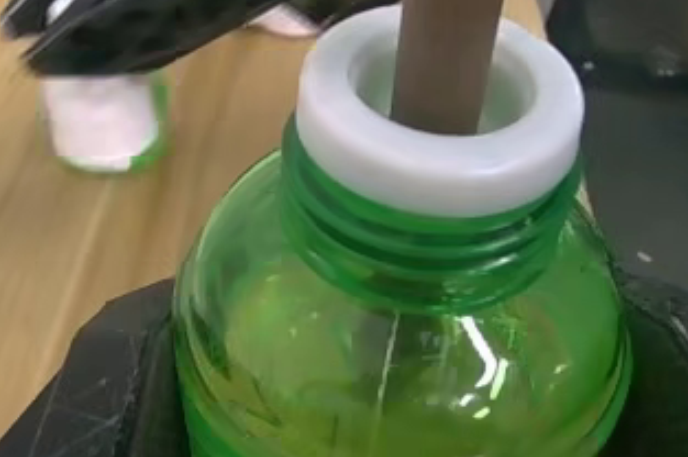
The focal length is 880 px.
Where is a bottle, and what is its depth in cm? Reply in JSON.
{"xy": [401, 346], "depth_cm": 6.9}
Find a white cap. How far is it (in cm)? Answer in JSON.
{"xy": [460, 176], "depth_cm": 6.0}
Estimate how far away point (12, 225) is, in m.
0.313
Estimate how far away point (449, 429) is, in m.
0.071
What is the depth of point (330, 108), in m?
0.064
